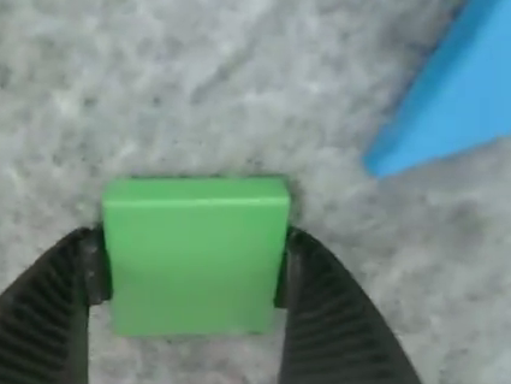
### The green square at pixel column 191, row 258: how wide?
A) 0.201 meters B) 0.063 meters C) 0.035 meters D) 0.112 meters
C)

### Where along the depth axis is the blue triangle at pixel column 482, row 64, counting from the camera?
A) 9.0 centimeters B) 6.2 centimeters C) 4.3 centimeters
A)

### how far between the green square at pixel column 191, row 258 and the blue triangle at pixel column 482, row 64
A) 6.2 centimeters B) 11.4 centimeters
A)

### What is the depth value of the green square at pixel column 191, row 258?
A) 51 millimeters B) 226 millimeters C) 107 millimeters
C)

